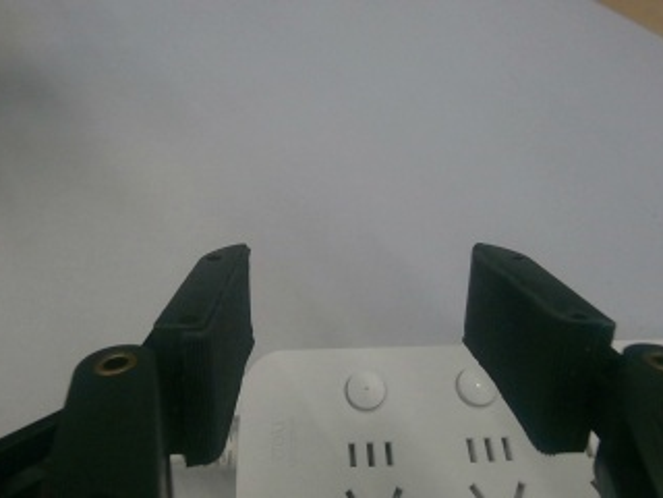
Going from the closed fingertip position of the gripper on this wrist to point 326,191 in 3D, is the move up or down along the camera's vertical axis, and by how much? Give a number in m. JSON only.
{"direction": "up", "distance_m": 0.040}

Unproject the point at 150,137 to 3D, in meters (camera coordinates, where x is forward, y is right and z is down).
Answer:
(0.277, -0.114, -0.070)

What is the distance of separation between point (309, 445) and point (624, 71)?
36.2 centimetres

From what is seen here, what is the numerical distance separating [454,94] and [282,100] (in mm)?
121

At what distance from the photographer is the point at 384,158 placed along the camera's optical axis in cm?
28.1

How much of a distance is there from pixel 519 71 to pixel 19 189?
34.5 cm

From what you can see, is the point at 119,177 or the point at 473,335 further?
the point at 119,177

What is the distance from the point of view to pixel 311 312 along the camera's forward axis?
0.724 feet

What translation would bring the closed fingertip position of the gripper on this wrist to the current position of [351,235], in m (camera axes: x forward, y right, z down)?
(0.135, 0.007, -0.014)

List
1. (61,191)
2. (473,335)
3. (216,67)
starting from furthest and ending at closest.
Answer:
1. (216,67)
2. (61,191)
3. (473,335)

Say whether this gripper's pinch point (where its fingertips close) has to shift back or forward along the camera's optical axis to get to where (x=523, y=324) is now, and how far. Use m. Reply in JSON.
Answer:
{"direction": "back", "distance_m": 0.031}

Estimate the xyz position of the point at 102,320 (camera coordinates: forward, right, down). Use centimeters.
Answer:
(20.9, -10.9, 3.4)

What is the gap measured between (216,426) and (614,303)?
233 mm

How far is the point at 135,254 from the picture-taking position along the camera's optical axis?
0.231m

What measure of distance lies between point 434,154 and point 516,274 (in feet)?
0.696

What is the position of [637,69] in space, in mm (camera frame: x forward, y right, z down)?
(352, 232, -137)

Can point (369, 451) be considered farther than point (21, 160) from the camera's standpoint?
No

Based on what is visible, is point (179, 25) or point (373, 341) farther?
point (179, 25)

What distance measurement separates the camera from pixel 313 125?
29.3 cm

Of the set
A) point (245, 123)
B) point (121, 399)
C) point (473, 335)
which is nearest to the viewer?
point (121, 399)

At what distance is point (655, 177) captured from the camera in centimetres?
29.0

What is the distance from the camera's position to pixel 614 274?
24.7cm

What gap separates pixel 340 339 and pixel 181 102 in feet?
0.635

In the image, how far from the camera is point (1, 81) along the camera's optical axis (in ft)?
0.969

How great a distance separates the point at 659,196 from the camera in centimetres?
28.1

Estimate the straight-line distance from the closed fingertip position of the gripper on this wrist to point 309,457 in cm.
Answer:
7.9

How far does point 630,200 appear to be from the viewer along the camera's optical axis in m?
0.277
